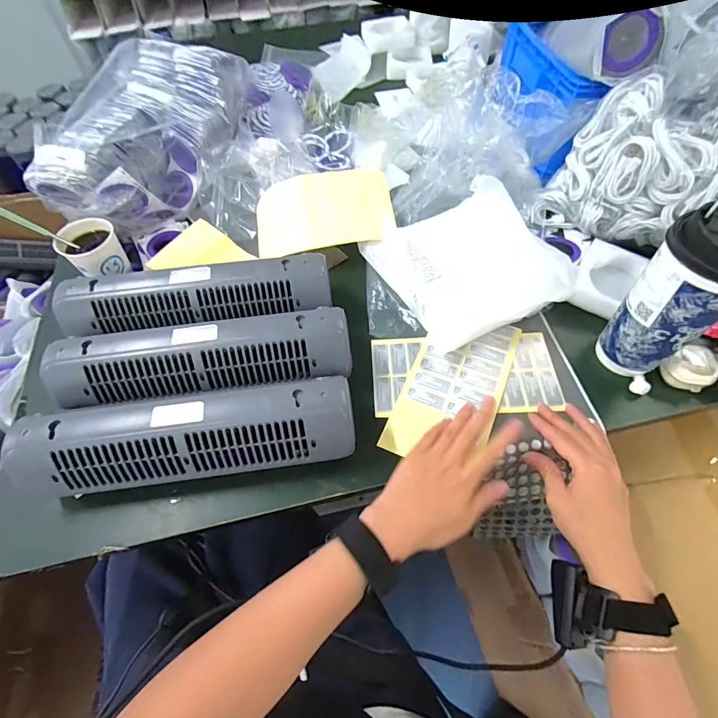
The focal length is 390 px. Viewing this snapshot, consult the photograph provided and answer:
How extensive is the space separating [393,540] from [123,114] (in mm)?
673

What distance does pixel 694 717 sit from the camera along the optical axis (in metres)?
0.269

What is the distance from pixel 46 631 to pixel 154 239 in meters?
0.621

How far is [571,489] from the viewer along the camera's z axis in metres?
0.366

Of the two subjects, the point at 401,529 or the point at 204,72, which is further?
the point at 204,72

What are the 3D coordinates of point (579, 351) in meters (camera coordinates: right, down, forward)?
(0.266, -0.009, 0.468)

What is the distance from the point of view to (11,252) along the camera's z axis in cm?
103.4

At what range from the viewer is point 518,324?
0.487m

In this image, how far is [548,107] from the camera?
0.515m

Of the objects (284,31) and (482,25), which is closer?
(482,25)

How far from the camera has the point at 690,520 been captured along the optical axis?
1.482 ft

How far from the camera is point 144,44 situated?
2.024ft

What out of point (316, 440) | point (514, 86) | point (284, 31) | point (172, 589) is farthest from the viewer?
point (284, 31)

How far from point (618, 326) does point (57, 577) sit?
0.852 m

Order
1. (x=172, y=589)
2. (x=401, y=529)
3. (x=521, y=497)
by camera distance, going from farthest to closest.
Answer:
1. (x=172, y=589)
2. (x=521, y=497)
3. (x=401, y=529)

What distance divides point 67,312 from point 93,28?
158.1 cm

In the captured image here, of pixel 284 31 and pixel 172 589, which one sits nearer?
pixel 172 589

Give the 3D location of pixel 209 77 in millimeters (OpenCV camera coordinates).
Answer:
(-230, -434, 599)

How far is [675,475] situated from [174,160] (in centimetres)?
84.7

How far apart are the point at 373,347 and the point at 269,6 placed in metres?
1.611

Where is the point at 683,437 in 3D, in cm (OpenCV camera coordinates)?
(43.1, 10.5, 51.5)

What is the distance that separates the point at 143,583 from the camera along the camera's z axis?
496 mm

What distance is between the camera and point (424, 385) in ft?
1.476
